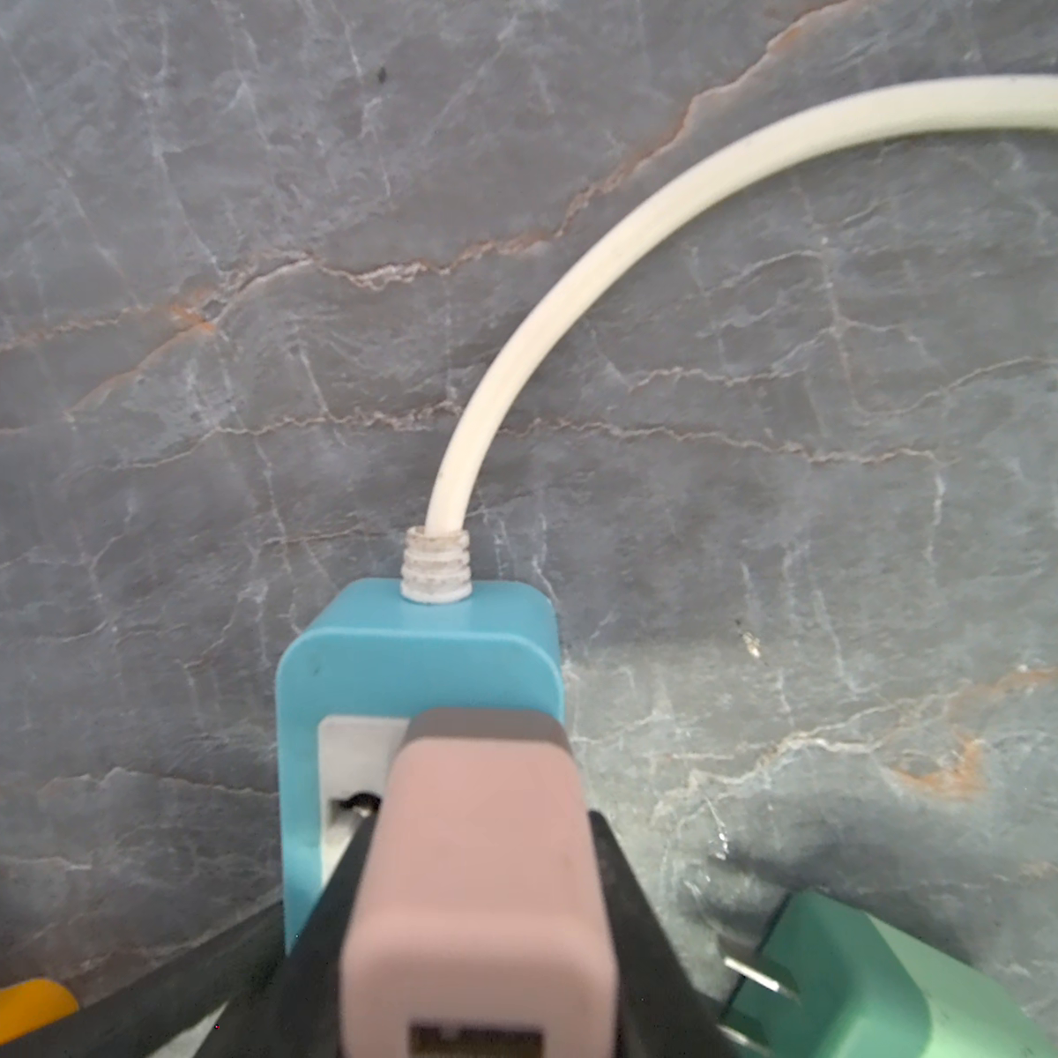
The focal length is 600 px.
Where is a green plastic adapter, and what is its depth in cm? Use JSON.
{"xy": [868, 997], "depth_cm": 10.6}
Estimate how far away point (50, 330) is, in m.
0.128
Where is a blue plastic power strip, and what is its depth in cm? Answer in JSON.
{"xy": [387, 655], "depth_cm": 9.8}
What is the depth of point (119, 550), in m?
0.133
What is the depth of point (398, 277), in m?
0.121
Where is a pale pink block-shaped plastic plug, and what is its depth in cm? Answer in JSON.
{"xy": [480, 967], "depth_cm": 5.3}
